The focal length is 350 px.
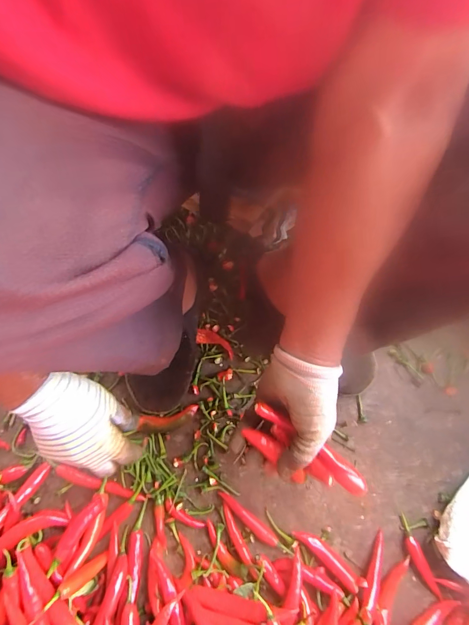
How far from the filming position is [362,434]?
49.9 centimetres

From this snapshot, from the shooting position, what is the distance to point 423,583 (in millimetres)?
441

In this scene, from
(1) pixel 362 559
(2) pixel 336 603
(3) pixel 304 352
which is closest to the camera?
(3) pixel 304 352

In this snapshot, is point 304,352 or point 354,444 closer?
point 304,352

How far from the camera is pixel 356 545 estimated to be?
46.1 centimetres

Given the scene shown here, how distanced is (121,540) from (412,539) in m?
0.38

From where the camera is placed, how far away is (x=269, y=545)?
462mm

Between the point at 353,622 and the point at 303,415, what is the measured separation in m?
0.28

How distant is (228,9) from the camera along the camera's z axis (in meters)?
0.16

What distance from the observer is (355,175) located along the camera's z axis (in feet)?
0.78

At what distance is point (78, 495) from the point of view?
49.4cm

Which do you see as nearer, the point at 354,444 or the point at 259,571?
the point at 259,571

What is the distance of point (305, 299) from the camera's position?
1.013ft

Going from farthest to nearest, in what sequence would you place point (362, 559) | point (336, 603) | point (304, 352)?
point (362, 559)
point (336, 603)
point (304, 352)

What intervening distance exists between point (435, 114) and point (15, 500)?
0.59 meters

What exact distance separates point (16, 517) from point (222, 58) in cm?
54.3

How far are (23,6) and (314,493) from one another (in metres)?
0.54

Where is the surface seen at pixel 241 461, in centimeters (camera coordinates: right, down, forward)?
(1.0, 21.1, 49.4)

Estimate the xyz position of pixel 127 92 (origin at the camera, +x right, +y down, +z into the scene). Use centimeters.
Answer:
(-6.1, -12.5, 19.9)

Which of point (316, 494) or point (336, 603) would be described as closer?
point (336, 603)

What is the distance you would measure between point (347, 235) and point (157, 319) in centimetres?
23.6

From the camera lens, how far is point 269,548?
1.520 feet

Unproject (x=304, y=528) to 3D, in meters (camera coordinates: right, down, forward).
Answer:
(0.094, 0.289, 0.467)
